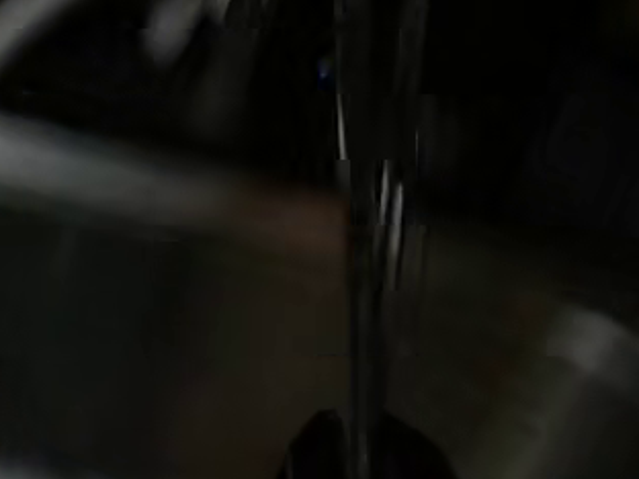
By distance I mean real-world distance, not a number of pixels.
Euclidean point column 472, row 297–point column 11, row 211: 225 mm.
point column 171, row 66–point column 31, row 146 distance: 90 mm.
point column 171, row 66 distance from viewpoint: 434 mm.
